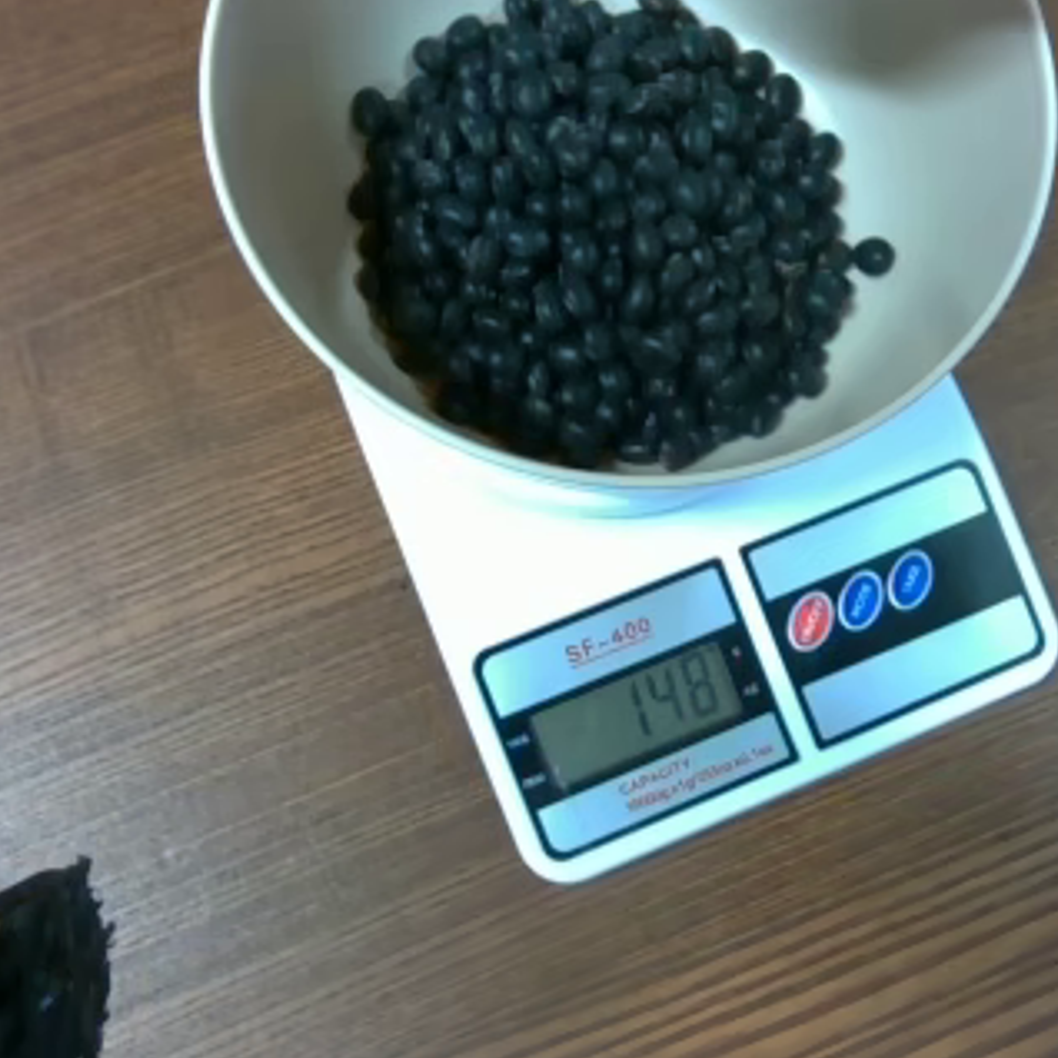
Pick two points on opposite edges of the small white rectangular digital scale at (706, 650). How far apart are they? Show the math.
Actual size ~ 15.1 cm
Opposite edges: (440, 647), (978, 432)
Apparent size = sqrt((978 - 440)**2 + (647 - 432)**2) = 579 px
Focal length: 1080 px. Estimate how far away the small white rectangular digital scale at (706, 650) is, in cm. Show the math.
Distance from the camera = focal length * actual size / apparent size = 1080 * 15.1 / 579 = 28.2 cm
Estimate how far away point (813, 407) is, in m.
0.25
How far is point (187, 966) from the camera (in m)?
0.27
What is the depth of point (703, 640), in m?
0.27
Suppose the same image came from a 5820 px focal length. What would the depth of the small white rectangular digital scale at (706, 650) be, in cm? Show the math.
Distance from the camera = focal length * actual size / apparent size = 5820 * 15.1 / 579 = 151.8 cm
